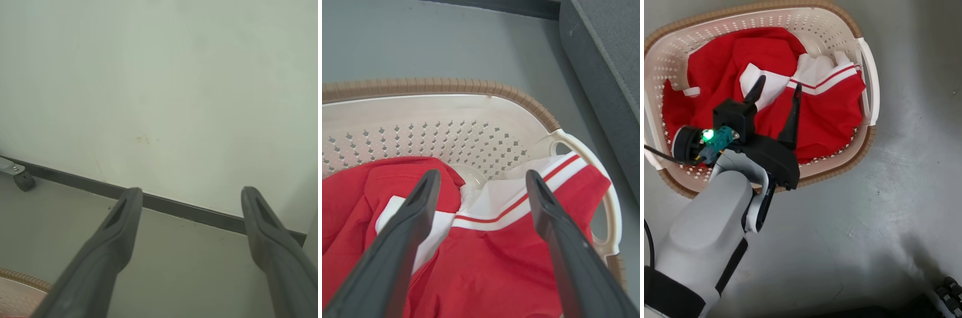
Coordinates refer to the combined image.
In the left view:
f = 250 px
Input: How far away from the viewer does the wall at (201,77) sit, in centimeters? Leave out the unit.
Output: 40.9
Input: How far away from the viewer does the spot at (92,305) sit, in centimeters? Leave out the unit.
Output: 6.7
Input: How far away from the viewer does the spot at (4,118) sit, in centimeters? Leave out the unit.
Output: 78.5
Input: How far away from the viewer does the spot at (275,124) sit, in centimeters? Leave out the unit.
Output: 37.7
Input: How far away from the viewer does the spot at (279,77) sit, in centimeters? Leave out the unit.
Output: 34.2
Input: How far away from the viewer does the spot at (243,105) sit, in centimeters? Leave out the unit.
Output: 39.2
